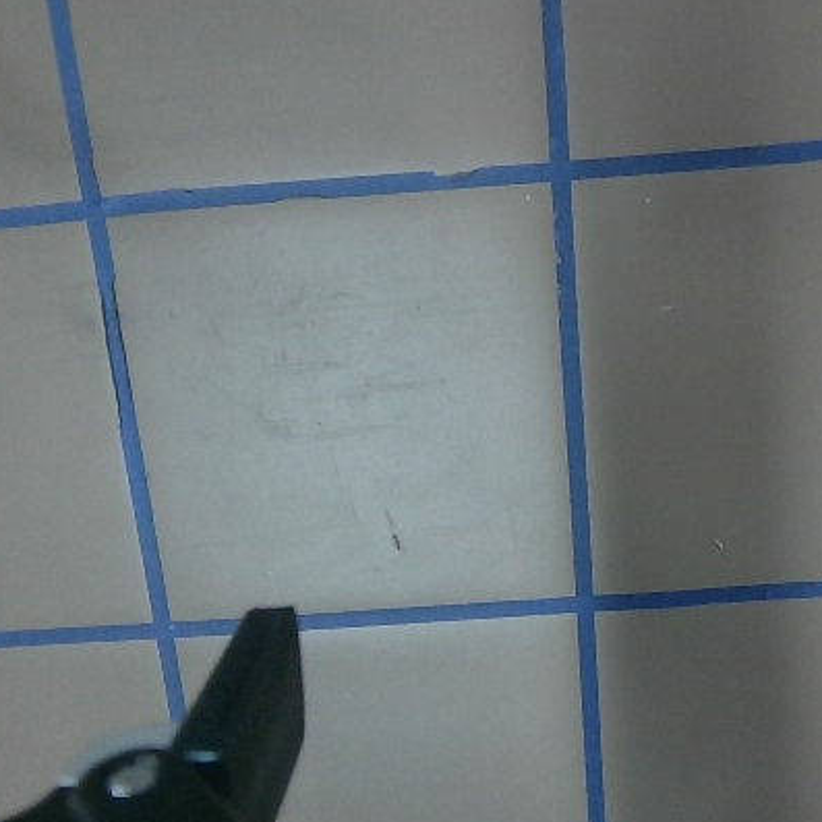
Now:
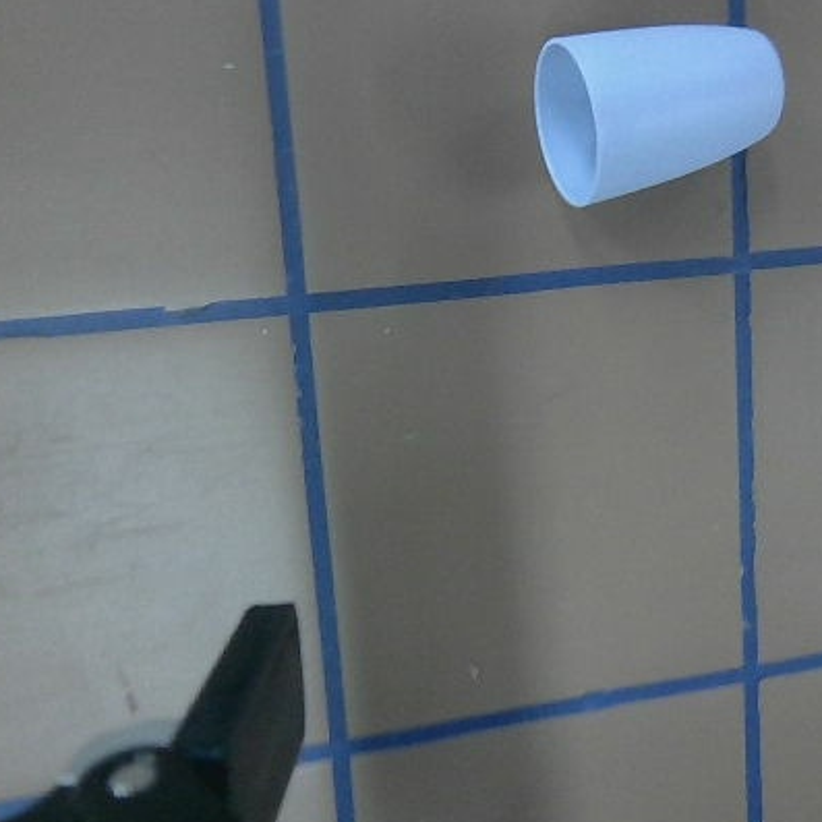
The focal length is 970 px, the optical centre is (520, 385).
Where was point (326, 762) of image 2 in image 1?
[571, 616]
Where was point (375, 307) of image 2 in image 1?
[637, 174]
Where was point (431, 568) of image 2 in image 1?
[680, 441]
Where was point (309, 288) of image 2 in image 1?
[572, 155]
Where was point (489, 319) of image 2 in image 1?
[754, 189]
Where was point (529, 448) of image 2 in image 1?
[787, 325]
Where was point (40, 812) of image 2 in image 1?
on the gripper
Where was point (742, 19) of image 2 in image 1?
out of view
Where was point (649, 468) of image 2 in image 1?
out of view
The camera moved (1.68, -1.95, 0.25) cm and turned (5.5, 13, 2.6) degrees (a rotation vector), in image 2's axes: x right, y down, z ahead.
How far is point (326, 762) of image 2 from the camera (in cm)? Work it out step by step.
In image 1: (571, 616)
Lens distortion: small
With the camera's turn undone = (571, 616) rotated by (-5.5, -13, -2.6) degrees = (361, 724)
Shift in y = 724 - 762 = -38 px
Pixels from centre = 724 - 385 = 339 px
Depth = (focal length * move down - pixels from centre * move ahead) / shift = (970 * (-1.95) - 339 * 0.25) / (-38) = (-1891.5 - 84.75) / (-38) = -1976.25 / (-38) = 52.0 cm
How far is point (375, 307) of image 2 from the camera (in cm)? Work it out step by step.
In image 1: (637, 174)
Lens distortion: small
With the camera's turn undone = (637, 174) rotated by (-5.5, -13, -2.6) degrees = (408, 270)
Shift in y = 270 - 307 = -37 px
Pixels from centre = 270 - 385 = -115 px
Depth = (focal length * move down - pixels from centre * move ahead) / shift = (970 * (-1.95) - (-115) * 0.25) / (-37) = (-1891.5 - (-28.75)) / (-37) = -1862.75 / (-37) = 50.3 cm
